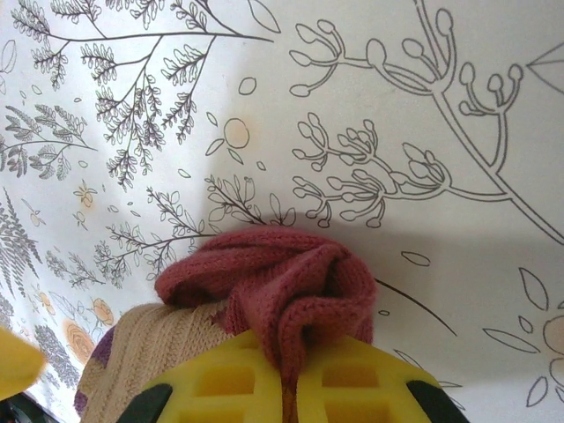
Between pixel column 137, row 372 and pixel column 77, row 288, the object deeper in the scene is pixel column 77, row 288.
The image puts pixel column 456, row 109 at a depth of 0.07 meters.
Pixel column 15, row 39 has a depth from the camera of 0.14 meters.
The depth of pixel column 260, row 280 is 0.09 meters.
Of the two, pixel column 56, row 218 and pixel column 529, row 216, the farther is pixel column 56, row 218.
